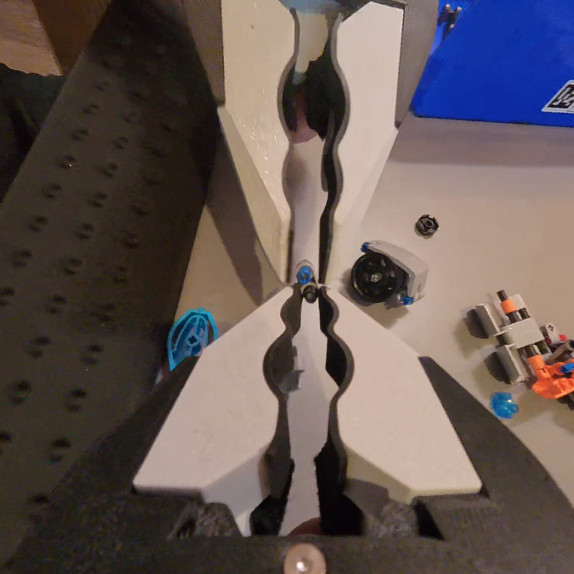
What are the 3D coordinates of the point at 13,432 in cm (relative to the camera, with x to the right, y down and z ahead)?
(-11.6, 6.3, 15.3)

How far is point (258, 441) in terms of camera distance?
0.227ft

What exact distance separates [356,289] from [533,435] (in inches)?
5.58

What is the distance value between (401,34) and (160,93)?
0.173m

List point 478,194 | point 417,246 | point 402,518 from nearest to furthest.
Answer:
point 402,518 < point 417,246 < point 478,194

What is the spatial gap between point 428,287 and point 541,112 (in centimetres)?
21.7

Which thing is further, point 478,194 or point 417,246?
point 478,194

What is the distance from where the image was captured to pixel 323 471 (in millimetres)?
177

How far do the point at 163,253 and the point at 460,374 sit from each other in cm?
19.4

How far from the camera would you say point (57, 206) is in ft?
0.675

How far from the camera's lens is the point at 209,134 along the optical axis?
0.835ft

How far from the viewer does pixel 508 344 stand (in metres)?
0.220

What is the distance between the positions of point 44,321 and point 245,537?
6.64 inches

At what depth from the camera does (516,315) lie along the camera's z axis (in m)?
0.224

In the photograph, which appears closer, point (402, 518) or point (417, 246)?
point (402, 518)

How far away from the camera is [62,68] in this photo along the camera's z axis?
2.245 feet

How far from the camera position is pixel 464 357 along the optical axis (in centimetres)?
21.9

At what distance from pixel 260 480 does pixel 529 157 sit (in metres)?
0.365

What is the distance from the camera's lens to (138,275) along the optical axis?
0.636ft

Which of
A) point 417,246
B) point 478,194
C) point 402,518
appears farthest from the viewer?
point 478,194

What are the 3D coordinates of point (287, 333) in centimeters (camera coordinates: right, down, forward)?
(0.1, 1.4, 10.3)

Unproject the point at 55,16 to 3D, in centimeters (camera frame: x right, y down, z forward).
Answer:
(-35.1, -40.7, 61.3)
